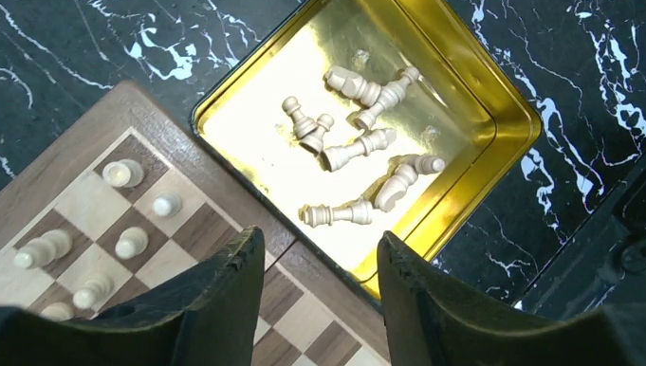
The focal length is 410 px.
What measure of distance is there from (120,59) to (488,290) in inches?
12.76

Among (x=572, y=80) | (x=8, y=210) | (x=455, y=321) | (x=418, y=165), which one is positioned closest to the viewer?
(x=455, y=321)

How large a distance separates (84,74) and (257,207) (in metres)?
0.136

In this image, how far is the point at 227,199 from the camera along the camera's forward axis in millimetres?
257

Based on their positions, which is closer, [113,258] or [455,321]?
[455,321]

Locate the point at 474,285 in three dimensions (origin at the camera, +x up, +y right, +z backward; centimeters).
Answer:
(-8.5, 12.5, -33.5)

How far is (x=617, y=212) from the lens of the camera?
14.44 inches

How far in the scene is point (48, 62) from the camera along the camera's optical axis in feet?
0.823

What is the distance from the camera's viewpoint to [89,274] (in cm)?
24.1

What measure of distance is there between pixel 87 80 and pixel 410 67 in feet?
0.701

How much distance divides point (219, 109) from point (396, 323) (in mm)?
207

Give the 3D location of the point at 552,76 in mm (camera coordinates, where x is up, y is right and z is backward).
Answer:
(89, 191, -339)

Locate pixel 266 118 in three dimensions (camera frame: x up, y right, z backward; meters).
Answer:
(0.044, -0.039, -0.281)

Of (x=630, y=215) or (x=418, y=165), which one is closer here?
(x=418, y=165)

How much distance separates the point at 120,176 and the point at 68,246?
0.052 m

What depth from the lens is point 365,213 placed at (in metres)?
0.286

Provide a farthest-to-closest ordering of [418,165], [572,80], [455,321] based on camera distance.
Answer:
[572,80] → [418,165] → [455,321]

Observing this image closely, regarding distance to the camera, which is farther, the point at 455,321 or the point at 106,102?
the point at 106,102

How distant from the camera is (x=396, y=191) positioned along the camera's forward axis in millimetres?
285

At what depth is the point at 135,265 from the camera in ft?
0.811

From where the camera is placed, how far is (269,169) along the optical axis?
283 mm

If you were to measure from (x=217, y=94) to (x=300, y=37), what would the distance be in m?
0.075

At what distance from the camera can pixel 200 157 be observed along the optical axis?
0.252 m
